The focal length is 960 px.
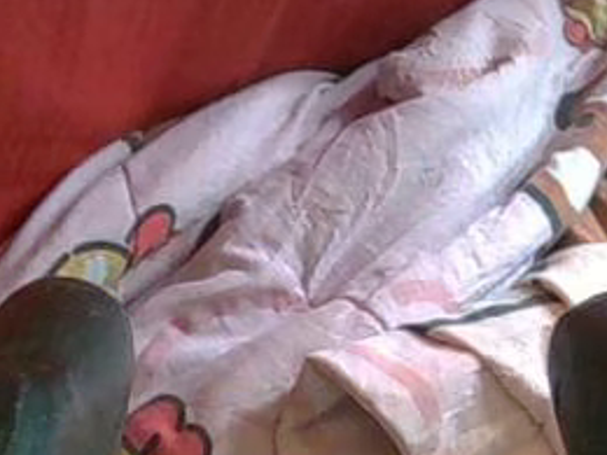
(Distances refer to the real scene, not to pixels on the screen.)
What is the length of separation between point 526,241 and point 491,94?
3.86 inches

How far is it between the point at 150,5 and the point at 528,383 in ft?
0.74

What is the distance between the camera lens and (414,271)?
45.2cm

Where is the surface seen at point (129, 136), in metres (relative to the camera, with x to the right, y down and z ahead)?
(-0.091, -0.047, 0.493)

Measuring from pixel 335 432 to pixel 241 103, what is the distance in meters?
0.22

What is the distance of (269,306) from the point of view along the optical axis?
0.44 meters

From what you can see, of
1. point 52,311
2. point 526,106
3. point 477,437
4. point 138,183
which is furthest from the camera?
point 526,106

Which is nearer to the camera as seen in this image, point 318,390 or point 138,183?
point 318,390

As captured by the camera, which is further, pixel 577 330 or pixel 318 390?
pixel 318 390

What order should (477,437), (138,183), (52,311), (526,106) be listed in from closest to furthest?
(52,311), (477,437), (138,183), (526,106)

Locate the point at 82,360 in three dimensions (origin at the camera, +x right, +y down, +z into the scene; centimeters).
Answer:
(-2.0, 1.2, 8.4)

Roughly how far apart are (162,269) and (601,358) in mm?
383

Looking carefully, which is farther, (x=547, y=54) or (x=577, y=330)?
(x=547, y=54)

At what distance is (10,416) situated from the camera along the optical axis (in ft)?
0.23

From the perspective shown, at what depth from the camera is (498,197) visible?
51.4 centimetres

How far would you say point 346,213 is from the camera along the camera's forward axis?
48.1 cm

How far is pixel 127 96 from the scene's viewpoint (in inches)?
18.16

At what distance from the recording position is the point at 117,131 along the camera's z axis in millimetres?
480

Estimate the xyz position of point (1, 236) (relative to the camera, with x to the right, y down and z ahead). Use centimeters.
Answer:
(-14.5, 0.5, 44.7)

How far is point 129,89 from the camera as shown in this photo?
0.46m

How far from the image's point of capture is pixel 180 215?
0.48m

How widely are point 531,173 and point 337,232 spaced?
0.13 meters

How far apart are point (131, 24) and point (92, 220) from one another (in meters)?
0.10
